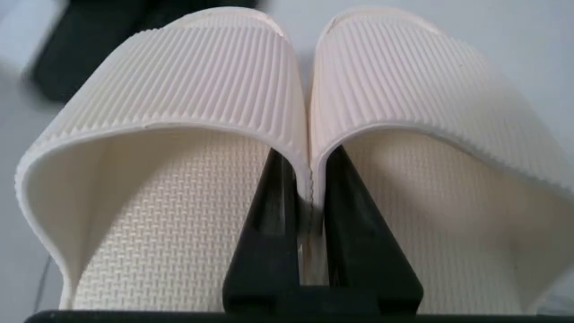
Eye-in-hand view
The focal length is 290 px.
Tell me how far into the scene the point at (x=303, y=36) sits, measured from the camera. roughly 30.9 centimetres
